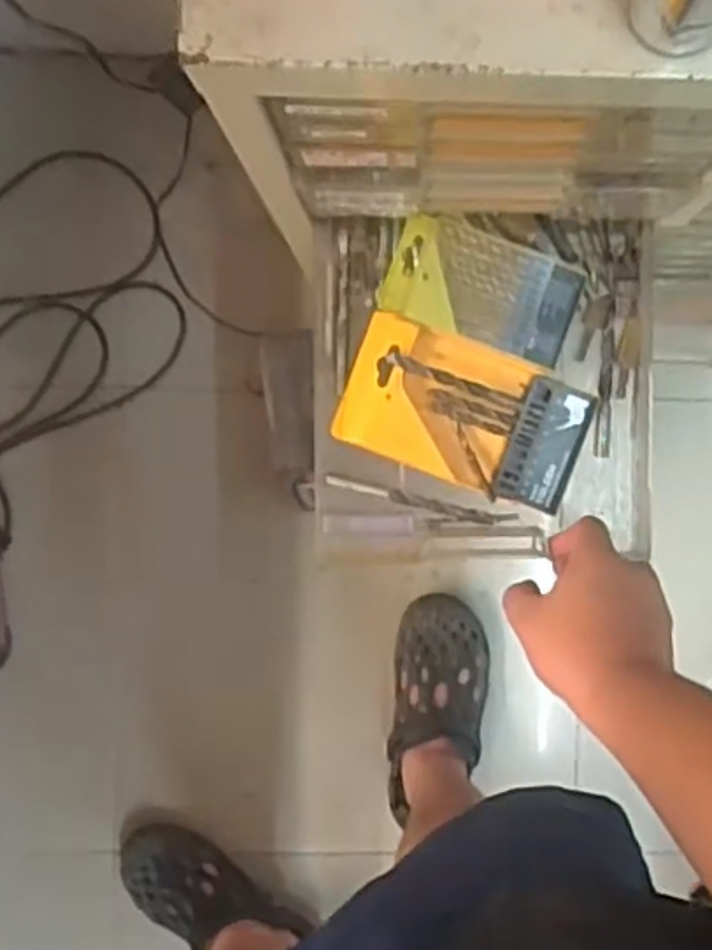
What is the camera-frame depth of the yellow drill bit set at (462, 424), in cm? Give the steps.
Opposite edges: (351, 369), (577, 456)
Actual size across the line of sight ≈ 17.2 cm
Apparent size = √((577 − 351)² + (456 − 369)²) = 242 px
Focal length ≈ 980 px
Depth = focal length × actual size / apparent size = 980 × 17.2 / 242 = 69.7 cm
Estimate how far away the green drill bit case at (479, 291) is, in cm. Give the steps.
Opposite edges: (392, 253), (572, 318)
Actual size across the line of sight ≈ 13.4 cm
Apparent size = √((572 − 392)² + (318 − 253)²) = 191 px
Depth = focal length × actual size / apparent size = 980 × 13.4 / 191 = 68.8 cm
